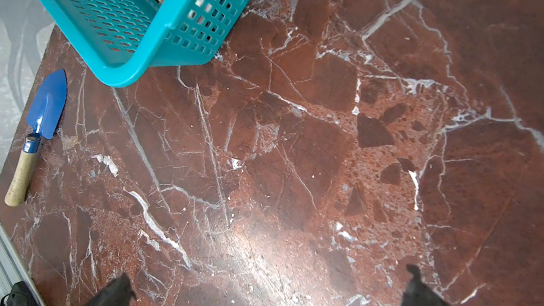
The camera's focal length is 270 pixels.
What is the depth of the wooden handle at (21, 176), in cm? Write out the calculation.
Actual span: about 8.6 cm
Edge pixels: (11, 206), (30, 153)
Apparent span = sqrt((30 - 11)^2 + (206 - 153)^2) = 56 px
Depth = focal length * actual span / apparent span = 270 * 8.6 / 56 = 41.5 cm
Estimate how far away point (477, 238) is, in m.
0.185
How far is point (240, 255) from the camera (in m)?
0.262
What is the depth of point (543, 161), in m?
0.172
